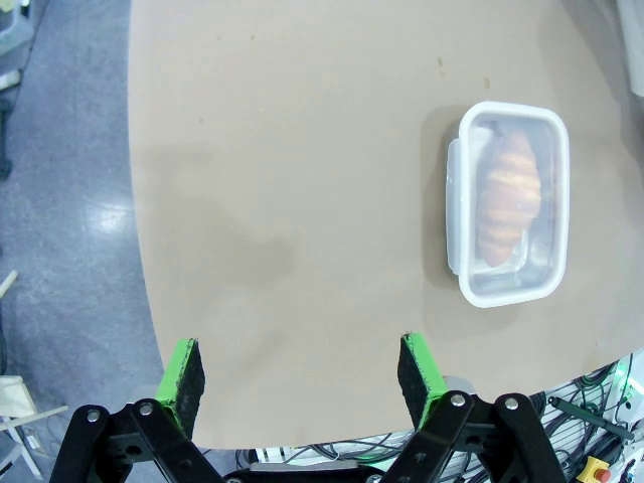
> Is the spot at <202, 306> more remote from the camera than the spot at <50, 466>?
No
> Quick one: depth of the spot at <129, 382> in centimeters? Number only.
127.9
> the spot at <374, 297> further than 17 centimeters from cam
Yes
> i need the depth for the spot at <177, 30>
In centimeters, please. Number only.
30.1
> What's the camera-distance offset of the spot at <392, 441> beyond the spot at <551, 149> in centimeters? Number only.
14.1
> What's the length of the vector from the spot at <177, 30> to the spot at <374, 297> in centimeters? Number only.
34.1
